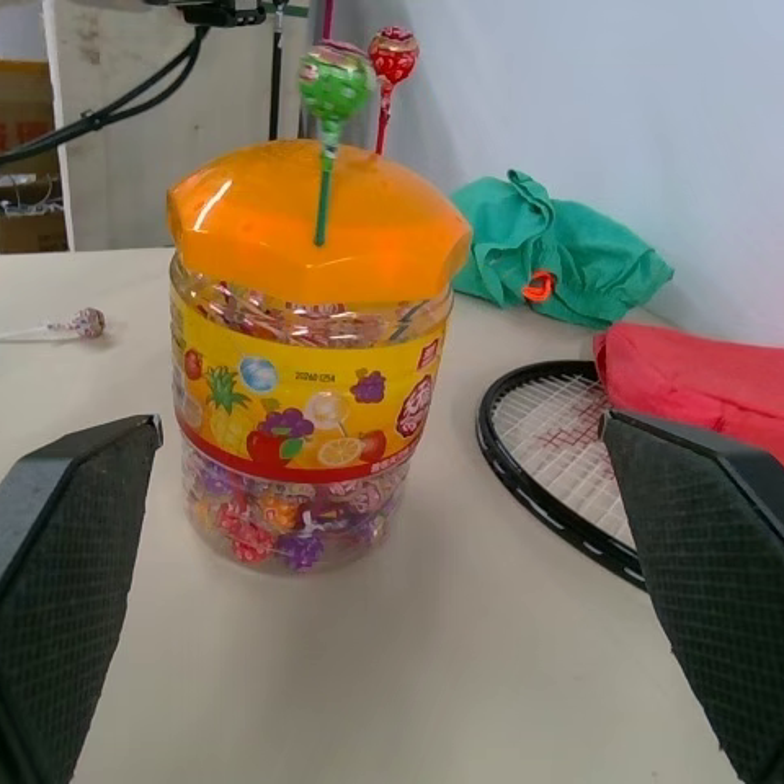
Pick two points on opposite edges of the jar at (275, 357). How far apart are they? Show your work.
Real size ≈ 13.3 cm
Edges: (174, 360), (440, 353)
Size in pixels = √((440 − 174)² + (360 − 353)²) = 266 px
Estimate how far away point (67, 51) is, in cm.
108.4
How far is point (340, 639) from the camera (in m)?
0.327
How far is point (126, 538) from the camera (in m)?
0.088
